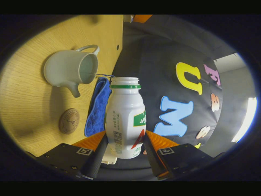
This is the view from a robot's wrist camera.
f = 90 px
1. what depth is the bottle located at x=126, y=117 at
The camera is 0.096 metres from the bottle located at x=126, y=117.
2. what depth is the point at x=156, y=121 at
The camera is 0.559 metres from the point at x=156, y=121.
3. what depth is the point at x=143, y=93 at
The camera is 0.572 metres from the point at x=143, y=93.
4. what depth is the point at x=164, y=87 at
The camera is 0.568 metres from the point at x=164, y=87.
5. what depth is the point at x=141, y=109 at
The camera is 0.104 metres from the point at x=141, y=109.
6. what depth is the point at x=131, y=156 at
The camera is 0.115 metres from the point at x=131, y=156.
